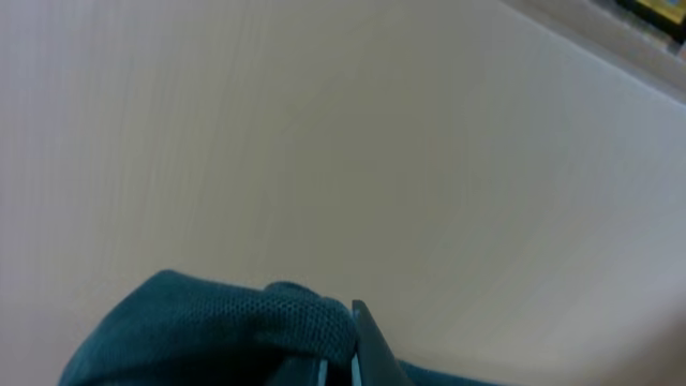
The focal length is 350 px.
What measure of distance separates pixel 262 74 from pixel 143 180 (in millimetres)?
136

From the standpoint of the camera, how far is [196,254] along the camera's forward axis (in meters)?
0.333

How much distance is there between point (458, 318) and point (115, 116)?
43.9 cm

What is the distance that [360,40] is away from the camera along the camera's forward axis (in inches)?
11.38

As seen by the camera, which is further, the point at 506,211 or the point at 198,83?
the point at 506,211

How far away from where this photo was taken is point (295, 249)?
1.158 feet

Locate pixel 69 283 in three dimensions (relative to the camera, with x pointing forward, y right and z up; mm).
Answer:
(319, -255, -83)

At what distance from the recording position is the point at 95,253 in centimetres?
31.3

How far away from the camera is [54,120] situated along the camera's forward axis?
265 millimetres

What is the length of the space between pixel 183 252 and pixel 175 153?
0.097 meters

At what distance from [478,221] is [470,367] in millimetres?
256

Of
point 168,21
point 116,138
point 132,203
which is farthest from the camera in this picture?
point 132,203

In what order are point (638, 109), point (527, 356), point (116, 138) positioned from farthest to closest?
point (527, 356) → point (638, 109) → point (116, 138)

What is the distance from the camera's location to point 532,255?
43.4cm

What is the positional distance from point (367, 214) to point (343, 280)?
8.1 cm

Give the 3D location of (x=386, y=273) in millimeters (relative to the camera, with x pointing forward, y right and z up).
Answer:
(392, 48, -90)

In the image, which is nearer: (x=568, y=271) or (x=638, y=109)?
(x=638, y=109)

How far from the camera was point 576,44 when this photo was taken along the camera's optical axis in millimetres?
336

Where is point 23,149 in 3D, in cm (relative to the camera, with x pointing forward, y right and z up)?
(26.8, -24.9, 3.4)

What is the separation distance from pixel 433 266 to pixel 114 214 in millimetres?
328

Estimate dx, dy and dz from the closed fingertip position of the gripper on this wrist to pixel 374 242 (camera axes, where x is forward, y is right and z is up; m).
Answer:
(0.275, 0.034, -0.018)

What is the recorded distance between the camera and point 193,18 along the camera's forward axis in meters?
0.259

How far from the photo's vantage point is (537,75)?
1.104 feet

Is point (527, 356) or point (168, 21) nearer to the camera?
point (168, 21)

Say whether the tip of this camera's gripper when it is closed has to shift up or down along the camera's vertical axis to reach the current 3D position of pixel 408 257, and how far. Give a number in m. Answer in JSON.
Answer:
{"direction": "down", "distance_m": 0.038}

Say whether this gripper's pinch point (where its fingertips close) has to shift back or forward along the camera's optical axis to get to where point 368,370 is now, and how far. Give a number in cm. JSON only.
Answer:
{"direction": "back", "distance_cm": 3.6}

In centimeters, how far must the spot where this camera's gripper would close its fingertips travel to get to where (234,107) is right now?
23.8
